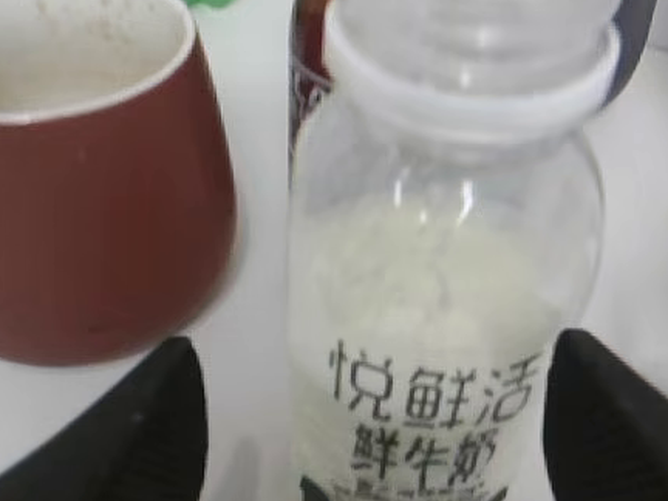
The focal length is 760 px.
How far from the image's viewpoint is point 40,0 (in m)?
0.214

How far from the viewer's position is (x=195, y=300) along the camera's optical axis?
0.703 ft

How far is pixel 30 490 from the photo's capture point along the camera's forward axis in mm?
81

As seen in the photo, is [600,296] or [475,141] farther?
[600,296]

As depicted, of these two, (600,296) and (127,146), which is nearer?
(127,146)

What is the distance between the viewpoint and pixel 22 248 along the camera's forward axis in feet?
0.582

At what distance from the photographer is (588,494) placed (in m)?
0.102

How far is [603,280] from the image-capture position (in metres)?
0.245

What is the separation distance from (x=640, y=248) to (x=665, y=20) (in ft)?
0.505

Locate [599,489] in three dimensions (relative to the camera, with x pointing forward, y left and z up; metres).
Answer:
(0.098, -0.035, -0.031)

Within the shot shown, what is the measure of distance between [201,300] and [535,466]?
0.102m

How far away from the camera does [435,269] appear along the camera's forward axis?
0.108 m

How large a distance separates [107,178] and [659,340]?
16.5 cm

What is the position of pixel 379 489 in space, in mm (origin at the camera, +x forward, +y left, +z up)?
(140, -8, -44)

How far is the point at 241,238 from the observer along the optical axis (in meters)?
0.251

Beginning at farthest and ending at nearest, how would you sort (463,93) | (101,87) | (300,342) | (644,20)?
1. (644,20)
2. (101,87)
3. (300,342)
4. (463,93)

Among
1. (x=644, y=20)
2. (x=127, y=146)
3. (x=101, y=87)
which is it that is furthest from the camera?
(x=644, y=20)

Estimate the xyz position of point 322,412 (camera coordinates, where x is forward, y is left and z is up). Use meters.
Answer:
(0.133, 0.002, -0.028)

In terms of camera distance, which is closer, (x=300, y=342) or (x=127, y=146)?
(x=300, y=342)

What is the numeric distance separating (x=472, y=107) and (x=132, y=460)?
0.059 m

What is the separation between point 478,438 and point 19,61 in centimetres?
16.9

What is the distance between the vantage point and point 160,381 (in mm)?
103
